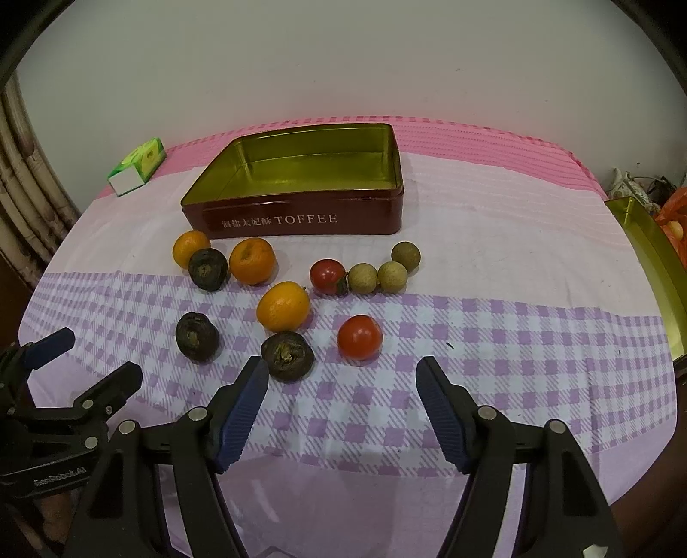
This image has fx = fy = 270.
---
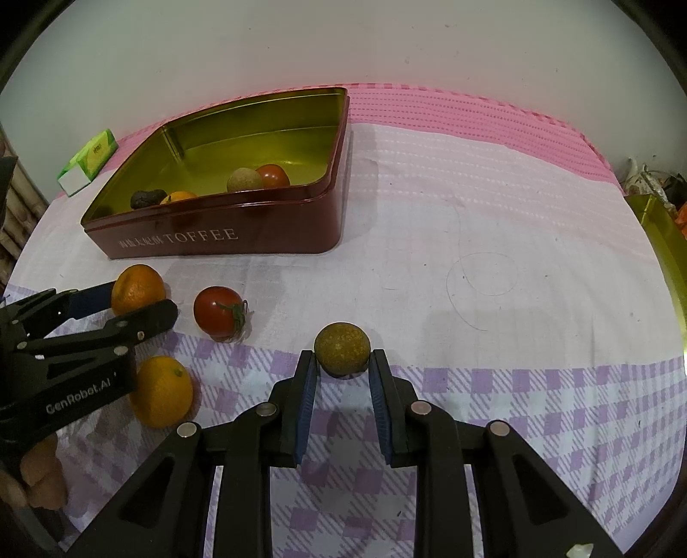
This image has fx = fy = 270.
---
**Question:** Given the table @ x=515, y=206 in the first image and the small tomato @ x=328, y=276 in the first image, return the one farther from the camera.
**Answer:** table

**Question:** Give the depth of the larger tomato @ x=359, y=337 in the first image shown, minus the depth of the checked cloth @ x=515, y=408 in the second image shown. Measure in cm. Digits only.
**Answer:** 6

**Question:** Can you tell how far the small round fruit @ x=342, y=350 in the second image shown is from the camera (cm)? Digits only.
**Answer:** 11

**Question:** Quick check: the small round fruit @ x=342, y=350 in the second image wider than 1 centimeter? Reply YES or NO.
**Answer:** YES.

